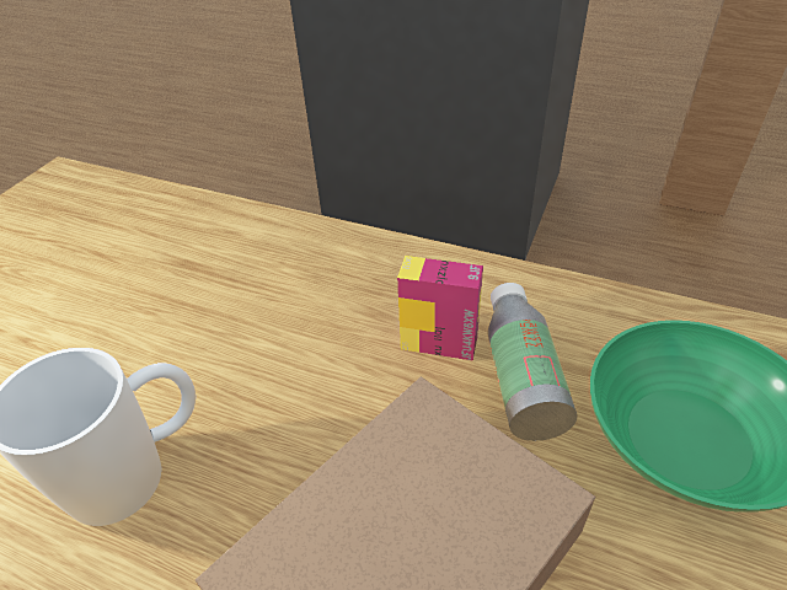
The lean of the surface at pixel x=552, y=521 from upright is 90 deg.
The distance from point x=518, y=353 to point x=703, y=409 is 15.1 cm.
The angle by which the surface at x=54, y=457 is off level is 90 deg.
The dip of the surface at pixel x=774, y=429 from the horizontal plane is 45 deg.
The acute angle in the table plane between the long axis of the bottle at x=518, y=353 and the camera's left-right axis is 87 deg.
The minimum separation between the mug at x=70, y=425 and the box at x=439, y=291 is 16.5 cm.
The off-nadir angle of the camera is 46 deg.
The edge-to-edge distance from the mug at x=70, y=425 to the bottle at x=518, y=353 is 22.5 cm.
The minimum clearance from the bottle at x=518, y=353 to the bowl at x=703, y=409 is 1.2 cm.
